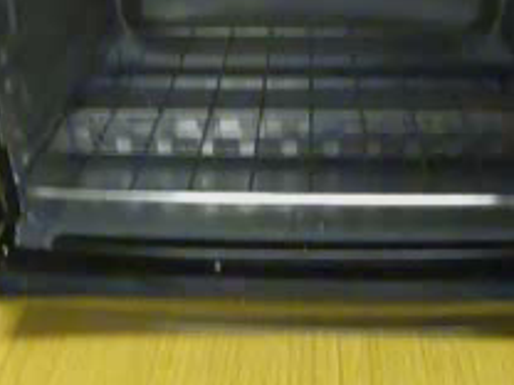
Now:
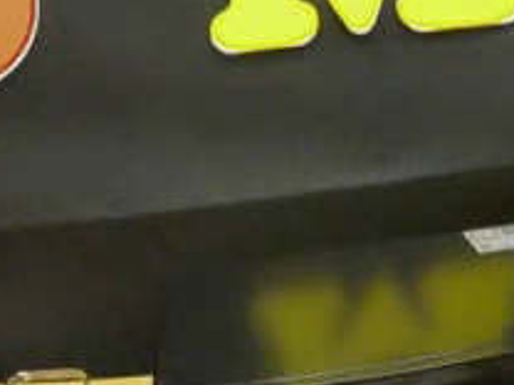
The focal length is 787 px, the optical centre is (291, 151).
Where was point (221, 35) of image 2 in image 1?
out of view
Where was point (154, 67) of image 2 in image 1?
out of view
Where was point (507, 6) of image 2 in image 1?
out of view
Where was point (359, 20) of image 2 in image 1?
out of view
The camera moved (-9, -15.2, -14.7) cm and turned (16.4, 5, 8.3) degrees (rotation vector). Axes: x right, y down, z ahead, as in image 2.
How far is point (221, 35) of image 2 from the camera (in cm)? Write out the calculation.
In image 1: out of view, so can't triangulate
Estimated depth ≈ 75.0 cm
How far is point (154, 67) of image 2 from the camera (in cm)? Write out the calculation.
In image 1: out of view, so can't triangulate
Estimated depth ≈ 74.3 cm
